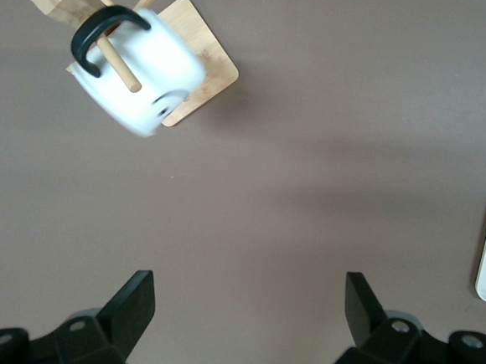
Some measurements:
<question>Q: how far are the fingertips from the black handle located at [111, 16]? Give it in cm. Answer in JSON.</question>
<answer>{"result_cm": 22.8}</answer>
